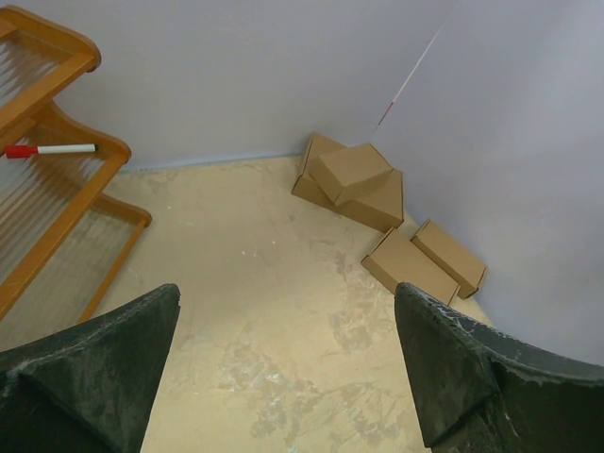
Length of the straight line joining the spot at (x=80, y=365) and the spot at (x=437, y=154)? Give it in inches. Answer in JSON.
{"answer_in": 37.7}
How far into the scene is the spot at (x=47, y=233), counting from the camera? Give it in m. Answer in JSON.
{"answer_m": 0.420}
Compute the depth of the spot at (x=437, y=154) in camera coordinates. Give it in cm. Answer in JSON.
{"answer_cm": 93.0}
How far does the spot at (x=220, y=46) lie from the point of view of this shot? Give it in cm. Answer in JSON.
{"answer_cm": 62.0}
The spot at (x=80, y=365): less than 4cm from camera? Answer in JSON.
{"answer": false}
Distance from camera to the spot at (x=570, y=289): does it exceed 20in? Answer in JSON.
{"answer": true}
